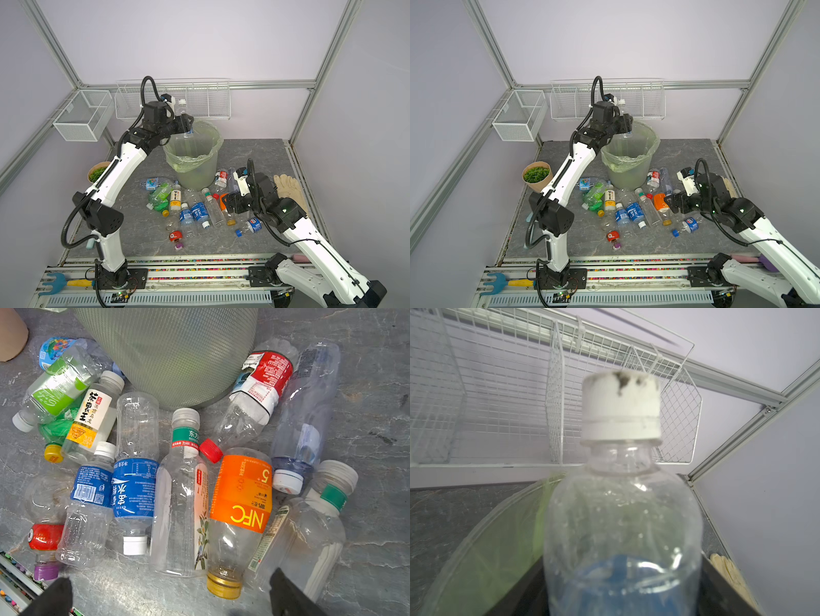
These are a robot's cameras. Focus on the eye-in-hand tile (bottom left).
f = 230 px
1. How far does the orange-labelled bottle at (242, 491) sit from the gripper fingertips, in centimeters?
19
